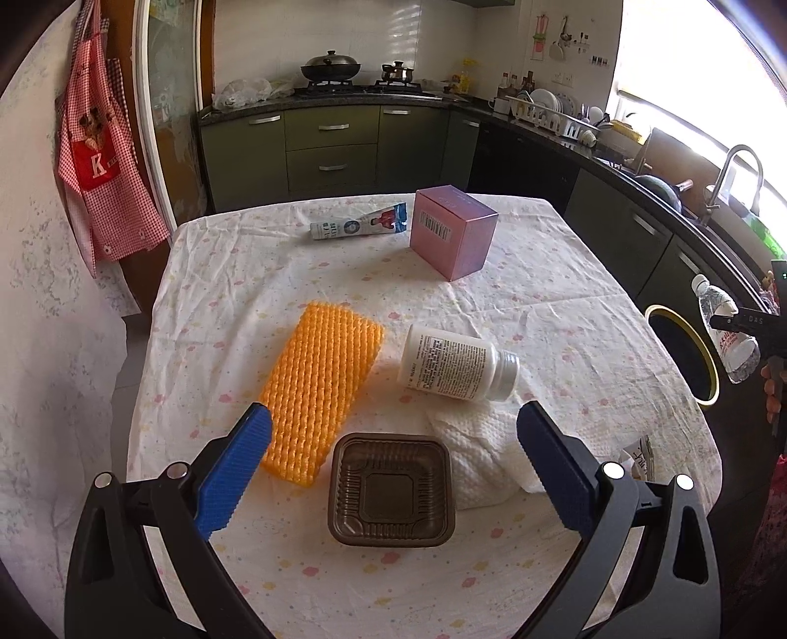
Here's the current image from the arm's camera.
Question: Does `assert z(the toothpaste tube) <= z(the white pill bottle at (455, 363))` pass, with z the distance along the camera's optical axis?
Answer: No

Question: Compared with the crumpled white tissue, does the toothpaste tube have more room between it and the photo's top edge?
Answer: No

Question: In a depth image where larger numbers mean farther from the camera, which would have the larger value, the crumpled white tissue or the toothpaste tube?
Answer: The toothpaste tube

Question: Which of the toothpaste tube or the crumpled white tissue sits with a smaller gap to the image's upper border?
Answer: The toothpaste tube

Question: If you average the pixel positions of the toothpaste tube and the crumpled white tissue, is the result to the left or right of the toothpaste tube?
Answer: Right

